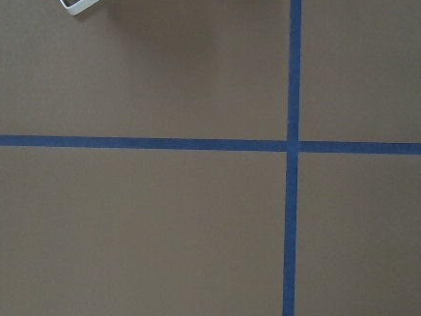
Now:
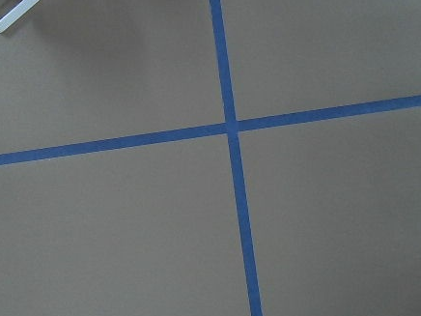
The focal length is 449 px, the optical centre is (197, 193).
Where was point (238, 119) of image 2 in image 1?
[300, 139]
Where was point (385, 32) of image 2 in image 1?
out of view
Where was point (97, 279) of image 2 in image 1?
[130, 278]
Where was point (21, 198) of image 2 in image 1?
[68, 184]
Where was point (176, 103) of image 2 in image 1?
[239, 113]
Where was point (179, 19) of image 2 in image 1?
[256, 29]
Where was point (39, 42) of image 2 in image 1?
[111, 30]
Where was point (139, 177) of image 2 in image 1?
[190, 182]
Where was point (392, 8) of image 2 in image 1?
out of view
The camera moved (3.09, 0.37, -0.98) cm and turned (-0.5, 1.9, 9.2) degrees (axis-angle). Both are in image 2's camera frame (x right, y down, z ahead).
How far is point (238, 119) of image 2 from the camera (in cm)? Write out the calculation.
Match in image 1: (300, 139)
Lens distortion: small
With the camera's turn undone = (300, 139) rotated by (0.5, -1.9, -9.2) degrees = (274, 121)
Disparity in x = 274 − 238 = 36 px
Pixels from centre = 274 − 197 = 77 px
Depth = (focal length × move right − pixels from centre × move ahead) / disparity = (449 × 3.09 − 77 × (-0.98)) / 36 = (1387.41 − (-75.46)) / 36 = 1462.87 / 36 = 40.6 cm
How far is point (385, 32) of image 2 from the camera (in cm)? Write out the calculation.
Match in image 1: out of view, so can't triangulate
Estimated depth ≈ 39.5 cm
